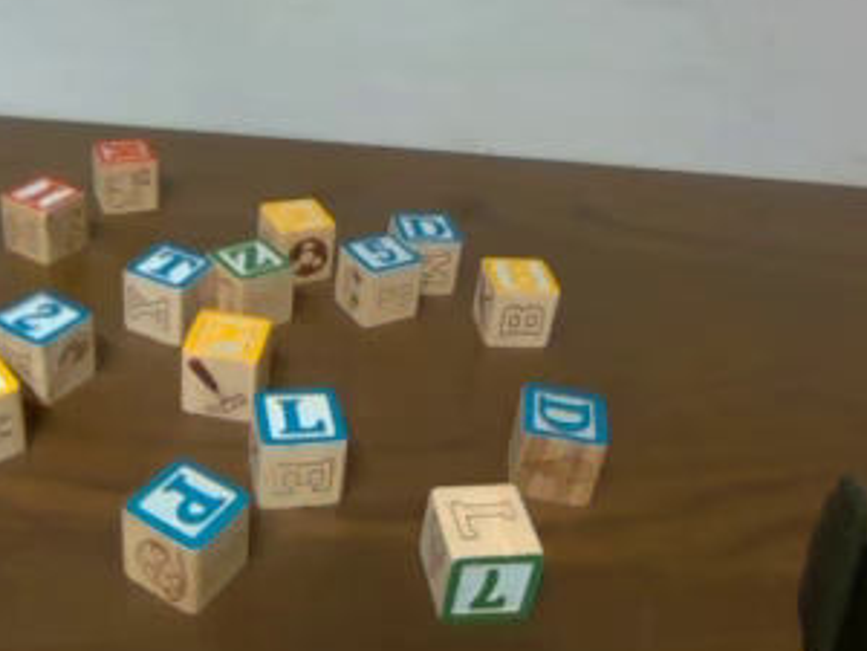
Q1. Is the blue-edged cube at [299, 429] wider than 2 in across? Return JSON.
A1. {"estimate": false}

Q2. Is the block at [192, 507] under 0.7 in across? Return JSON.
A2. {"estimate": false}

